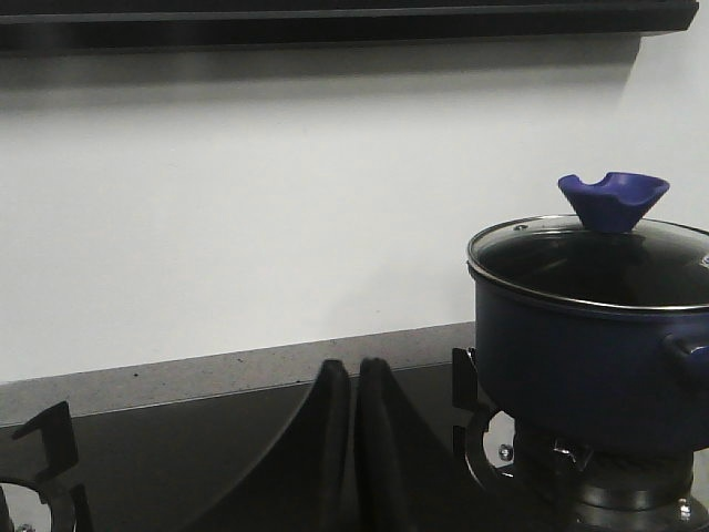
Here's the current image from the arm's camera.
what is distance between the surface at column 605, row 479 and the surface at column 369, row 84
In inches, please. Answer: approximately 15.4 inches
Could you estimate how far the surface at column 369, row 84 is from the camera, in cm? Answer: approximately 54.4 centimeters
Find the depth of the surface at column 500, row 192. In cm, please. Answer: approximately 59.9 centimeters
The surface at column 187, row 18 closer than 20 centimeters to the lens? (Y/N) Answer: N
